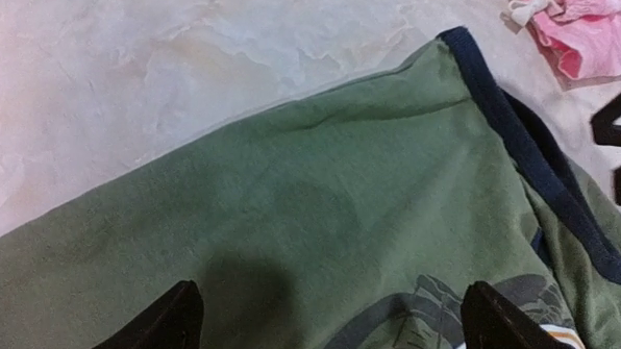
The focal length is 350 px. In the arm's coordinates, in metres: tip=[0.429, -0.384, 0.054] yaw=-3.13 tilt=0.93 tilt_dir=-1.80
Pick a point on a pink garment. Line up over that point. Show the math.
Pink garment: pixel (591, 28)
Spot straight below the gripper: (298, 299)
Offset right in the image ≈ 0.252 m
Offset up in the image ≈ 0.197 m
Image right, in the arm's axes = (cos(yaw), sin(yaw)) = (cos(-3.13), sin(-3.13)) = (-1.000, -0.012)
Image up, in the arm's axes = (-sin(yaw), cos(yaw)) = (0.012, -1.000)
Move = offset right × image right + offset up × image up = 0.252 × (-1.000, -0.012) + 0.197 × (0.012, -1.000) = (-0.250, -0.200) m
New position = tip + move = (0.429, -0.384) + (-0.250, -0.200) = (0.179, -0.584) m
Distance to move = √((-0.250)² + (-0.200)²) = 0.320 m
Lined up before the move (within 0.02 m)? 0.320 ≥ 0.02, so no
